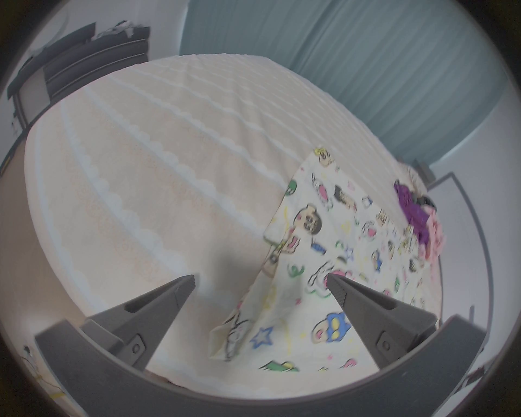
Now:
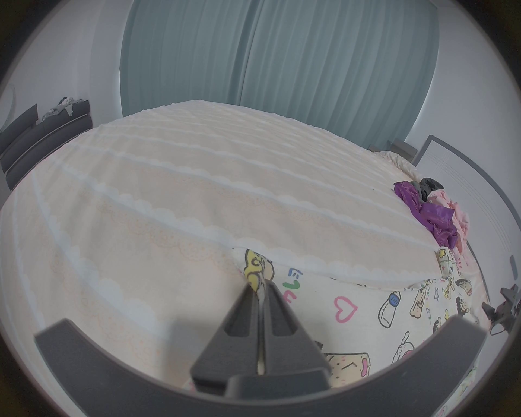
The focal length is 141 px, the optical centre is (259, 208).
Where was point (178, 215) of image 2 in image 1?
[296, 133]
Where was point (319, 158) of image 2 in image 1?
[352, 140]
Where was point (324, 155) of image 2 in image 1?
[356, 141]
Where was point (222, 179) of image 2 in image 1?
[308, 128]
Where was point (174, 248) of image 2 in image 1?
[298, 142]
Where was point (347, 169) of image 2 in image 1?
[367, 155]
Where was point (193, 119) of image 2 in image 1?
[276, 80]
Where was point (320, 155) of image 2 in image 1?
[353, 139]
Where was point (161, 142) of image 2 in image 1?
[267, 91]
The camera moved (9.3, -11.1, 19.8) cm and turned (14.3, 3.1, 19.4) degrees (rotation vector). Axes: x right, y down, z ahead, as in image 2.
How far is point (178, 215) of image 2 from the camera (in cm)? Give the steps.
Same point in image 1: (296, 133)
Lens distortion: too large to triangulate
Depth ≈ 12.0 cm
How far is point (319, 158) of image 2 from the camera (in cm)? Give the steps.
Same point in image 1: (352, 140)
Lens distortion: too large to triangulate
Depth ≈ 33.2 cm
